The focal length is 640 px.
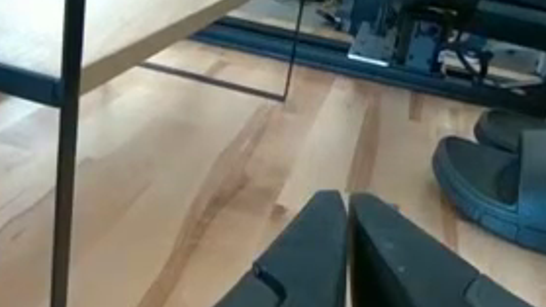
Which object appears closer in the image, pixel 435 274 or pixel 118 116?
pixel 435 274

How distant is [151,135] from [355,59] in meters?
0.310

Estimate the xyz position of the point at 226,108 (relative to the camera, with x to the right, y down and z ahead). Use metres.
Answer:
(-0.045, -0.044, 0.615)

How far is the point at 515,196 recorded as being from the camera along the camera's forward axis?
19.58 inches

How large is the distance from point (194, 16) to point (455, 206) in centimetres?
28.3

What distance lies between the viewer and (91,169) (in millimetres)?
489

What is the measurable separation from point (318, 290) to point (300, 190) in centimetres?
43.3

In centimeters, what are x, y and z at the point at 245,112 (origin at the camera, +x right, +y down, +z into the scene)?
(-2.6, -4.1, 61.7)

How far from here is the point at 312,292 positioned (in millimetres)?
69

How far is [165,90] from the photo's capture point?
633 millimetres

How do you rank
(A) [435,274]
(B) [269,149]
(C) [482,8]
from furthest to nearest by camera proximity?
(C) [482,8]
(B) [269,149]
(A) [435,274]

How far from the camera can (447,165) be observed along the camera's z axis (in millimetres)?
532

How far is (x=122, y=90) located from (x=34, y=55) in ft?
1.204

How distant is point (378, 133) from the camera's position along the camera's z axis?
0.616m

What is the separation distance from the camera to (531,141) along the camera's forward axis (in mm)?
505

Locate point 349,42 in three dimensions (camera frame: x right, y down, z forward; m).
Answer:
(0.097, -0.141, 0.792)

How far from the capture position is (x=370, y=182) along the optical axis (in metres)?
0.531

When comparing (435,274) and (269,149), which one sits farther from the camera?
(269,149)

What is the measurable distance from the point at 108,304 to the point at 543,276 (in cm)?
29.9

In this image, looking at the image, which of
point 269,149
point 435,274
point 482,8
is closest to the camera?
point 435,274

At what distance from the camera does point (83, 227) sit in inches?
16.71

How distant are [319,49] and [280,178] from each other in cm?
30.1
